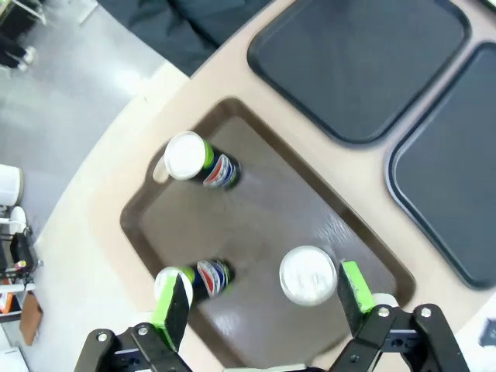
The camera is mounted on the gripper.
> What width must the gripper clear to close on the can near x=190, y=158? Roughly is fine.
roughly 5 cm
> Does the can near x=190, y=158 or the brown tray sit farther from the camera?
the brown tray
